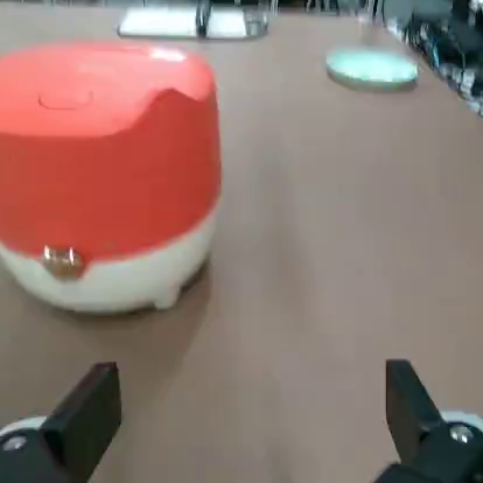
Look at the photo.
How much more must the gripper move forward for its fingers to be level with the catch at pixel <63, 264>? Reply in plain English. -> Along where the gripper points, the separation between its tips and the catch at pixel <63, 264> is 14.1 centimetres.
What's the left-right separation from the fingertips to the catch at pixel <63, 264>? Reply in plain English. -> The lateral offset of the catch at pixel <63, 264> from the gripper fingertips is 13.6 centimetres to the left.
